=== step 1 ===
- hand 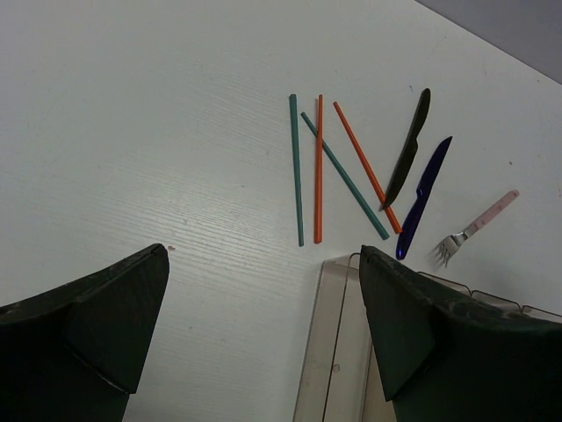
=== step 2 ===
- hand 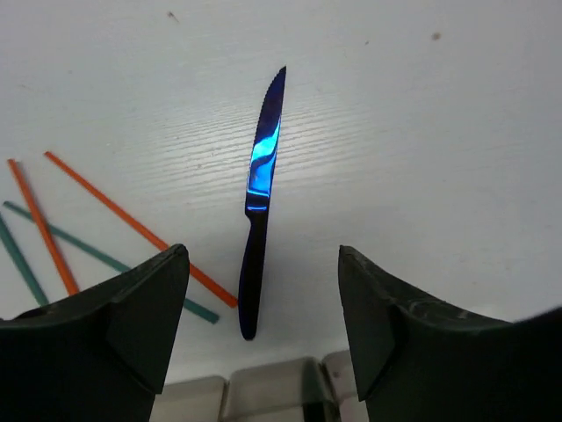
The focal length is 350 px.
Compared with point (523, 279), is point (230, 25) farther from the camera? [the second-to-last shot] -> no
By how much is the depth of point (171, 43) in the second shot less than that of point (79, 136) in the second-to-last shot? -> 7.6 cm
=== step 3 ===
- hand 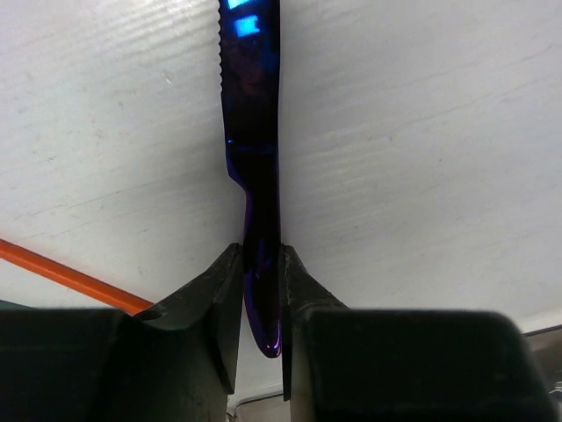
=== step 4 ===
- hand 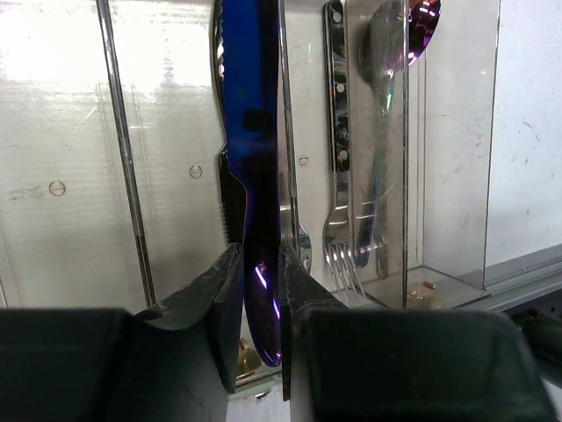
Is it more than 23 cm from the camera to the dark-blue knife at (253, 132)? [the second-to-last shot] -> no
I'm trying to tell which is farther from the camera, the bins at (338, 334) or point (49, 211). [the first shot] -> the bins at (338, 334)
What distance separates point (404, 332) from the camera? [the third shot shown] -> 3.3 cm
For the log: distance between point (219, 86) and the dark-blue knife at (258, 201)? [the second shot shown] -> 9.4 cm
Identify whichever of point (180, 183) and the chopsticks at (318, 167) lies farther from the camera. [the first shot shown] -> the chopsticks at (318, 167)
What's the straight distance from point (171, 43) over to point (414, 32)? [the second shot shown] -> 19.0 cm
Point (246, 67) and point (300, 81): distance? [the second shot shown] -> 4.3 cm
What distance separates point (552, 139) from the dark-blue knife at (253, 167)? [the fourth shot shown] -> 38.6 cm
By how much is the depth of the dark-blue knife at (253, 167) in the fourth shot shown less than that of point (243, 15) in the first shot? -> 30.3 cm
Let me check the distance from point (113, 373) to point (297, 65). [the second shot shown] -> 24.7 cm
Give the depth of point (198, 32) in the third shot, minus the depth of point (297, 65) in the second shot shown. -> -15.8 cm
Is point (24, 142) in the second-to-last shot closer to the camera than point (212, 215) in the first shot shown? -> yes
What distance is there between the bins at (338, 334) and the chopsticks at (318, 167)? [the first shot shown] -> 19.3 cm
